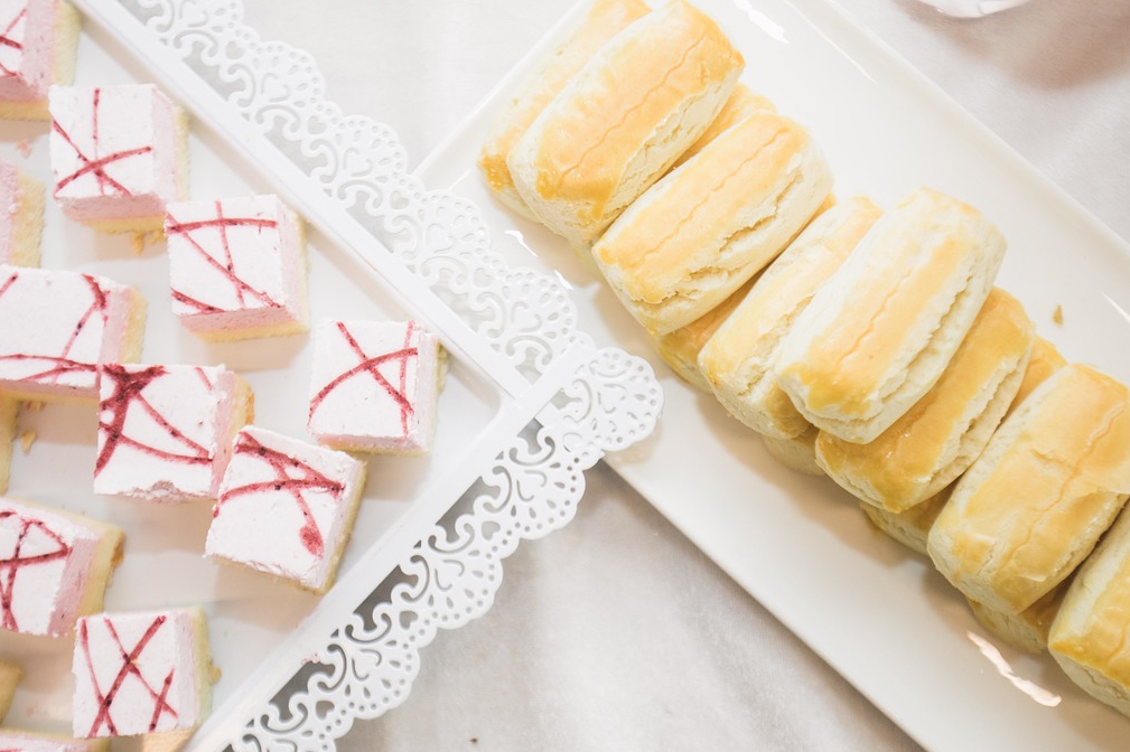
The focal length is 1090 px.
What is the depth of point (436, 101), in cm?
39.4
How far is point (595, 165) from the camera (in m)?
0.317
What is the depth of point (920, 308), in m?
0.290
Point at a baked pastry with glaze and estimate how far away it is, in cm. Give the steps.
Pixel: (892, 317)
Edge pixels: (812, 423), (972, 207)
Span in pixels = √((972 - 812)² + (423 - 207)²) = 269 px
True span ≈ 7.2 cm
Distance from the camera = focal length · true span / span in pixels = 1090 · 7.2 / 269 = 29.2 cm
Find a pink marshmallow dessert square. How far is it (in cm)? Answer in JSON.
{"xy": [26, 566], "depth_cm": 32.4}
